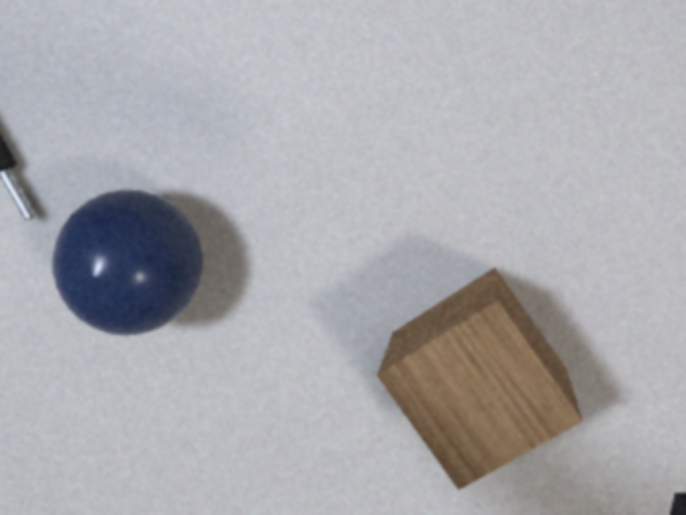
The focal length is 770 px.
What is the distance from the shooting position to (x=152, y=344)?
0.827 ft

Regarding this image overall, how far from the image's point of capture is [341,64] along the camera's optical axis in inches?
8.74

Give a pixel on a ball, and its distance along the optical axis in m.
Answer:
(127, 262), 0.203 m

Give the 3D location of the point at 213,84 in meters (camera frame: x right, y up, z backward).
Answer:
(-0.039, 0.053, -0.230)

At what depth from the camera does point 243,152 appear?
233 millimetres

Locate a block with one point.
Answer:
[478, 381]

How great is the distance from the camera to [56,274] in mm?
211

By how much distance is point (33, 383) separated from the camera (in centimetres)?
26.3

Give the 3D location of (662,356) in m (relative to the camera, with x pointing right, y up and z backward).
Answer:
(0.092, -0.028, -0.224)

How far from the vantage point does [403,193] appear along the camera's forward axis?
22.7cm

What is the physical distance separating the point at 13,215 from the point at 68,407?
68 mm

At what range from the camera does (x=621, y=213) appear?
218 mm

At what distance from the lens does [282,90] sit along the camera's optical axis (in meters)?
0.227
